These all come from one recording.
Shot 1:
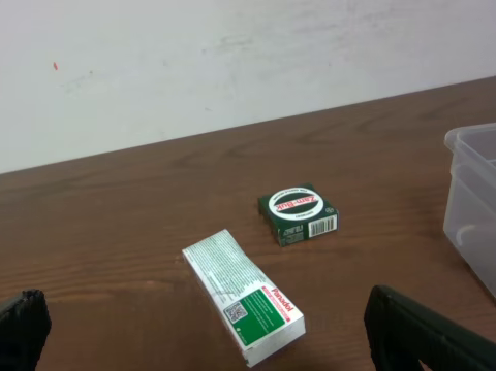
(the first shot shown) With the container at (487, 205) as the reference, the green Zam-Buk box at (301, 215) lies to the left in the picture.
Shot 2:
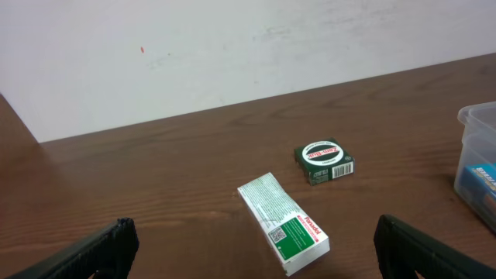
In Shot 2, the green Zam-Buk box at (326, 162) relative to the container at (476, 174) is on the left.
